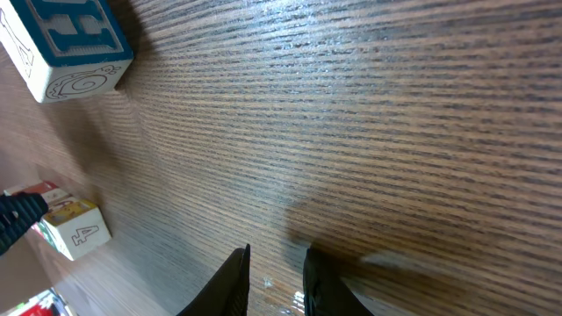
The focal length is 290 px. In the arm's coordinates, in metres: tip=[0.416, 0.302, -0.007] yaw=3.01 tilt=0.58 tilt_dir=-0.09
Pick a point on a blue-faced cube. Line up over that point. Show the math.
Blue-faced cube: at (67, 47)
Where the gripper would land: (290, 247)
Offset right in the image: about -0.076 m
Offset up in the image: about 0.065 m
Image right, in the arm's axes = (cos(yaw), sin(yaw)) = (cos(3.01), sin(3.01)) = (-0.991, 0.131)
Image up, in the arm's axes = (-sin(yaw), cos(yaw)) = (-0.131, -0.991)
Move = offset right * image right + offset up * image up = -0.076 * (-0.991, 0.131) + 0.065 * (-0.131, -0.991) = (0.067, -0.074) m
Target = tip + move = (0.416, 0.302) + (0.067, -0.074) = (0.483, 0.228) m
Length of the move = sqrt(0.067^2 + (-0.074)^2) = 0.100 m
Lined up to begin with (within 0.02 m)? 0.100 >= 0.02, so no
